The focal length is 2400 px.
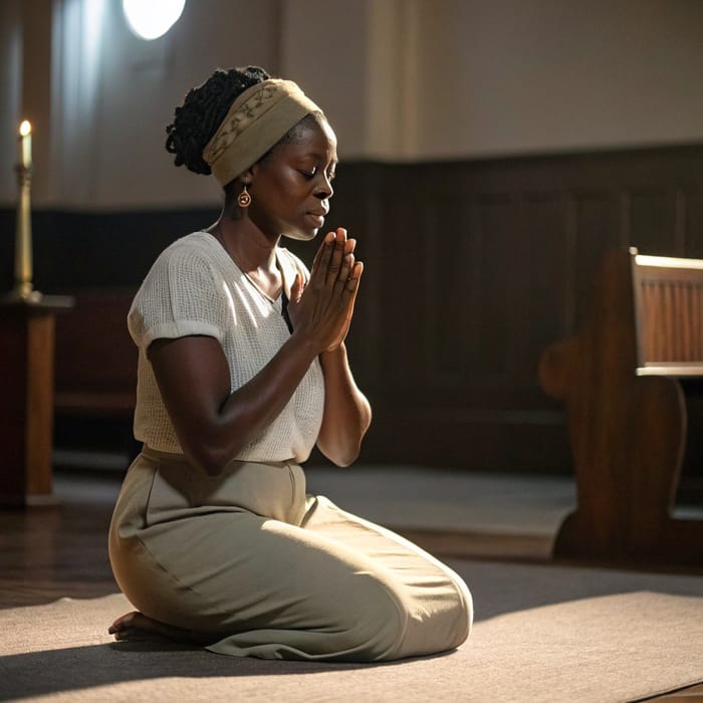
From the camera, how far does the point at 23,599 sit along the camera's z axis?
611cm

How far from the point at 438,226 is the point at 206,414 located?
31.9 ft

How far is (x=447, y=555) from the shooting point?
7.93 m

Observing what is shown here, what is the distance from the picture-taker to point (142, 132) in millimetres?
16244

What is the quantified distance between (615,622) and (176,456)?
1498 mm

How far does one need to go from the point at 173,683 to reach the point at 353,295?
2.94 ft

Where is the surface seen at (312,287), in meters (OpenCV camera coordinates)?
(-0.08, -0.12, 4.68)

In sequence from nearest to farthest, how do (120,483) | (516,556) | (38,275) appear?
1. (516,556)
2. (120,483)
3. (38,275)

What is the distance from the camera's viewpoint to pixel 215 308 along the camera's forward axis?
4.64 metres

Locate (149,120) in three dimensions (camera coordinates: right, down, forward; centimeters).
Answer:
(-136, -156, 1619)

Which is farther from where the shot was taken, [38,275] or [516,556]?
[38,275]

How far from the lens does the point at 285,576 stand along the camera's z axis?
4.51 meters

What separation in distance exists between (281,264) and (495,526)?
452 cm

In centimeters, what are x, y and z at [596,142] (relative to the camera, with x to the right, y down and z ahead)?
(133, -114, 1306)

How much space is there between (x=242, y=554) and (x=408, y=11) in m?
9.87

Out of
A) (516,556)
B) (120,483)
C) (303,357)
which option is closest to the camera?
(303,357)

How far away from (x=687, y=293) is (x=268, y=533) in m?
4.45

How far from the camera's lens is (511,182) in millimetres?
13578

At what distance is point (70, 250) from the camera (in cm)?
1660

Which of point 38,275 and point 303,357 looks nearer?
point 303,357

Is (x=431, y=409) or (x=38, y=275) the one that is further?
(x=38, y=275)

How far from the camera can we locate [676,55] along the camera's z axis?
1258cm

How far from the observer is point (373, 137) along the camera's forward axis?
13828mm
